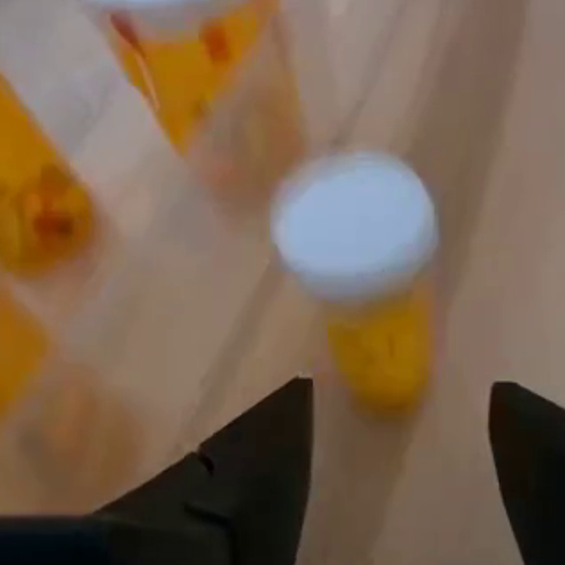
(1) How wide is the white cap near [353, 215] where the fingers would close on it?
Solution: 0.026 m, roughly.
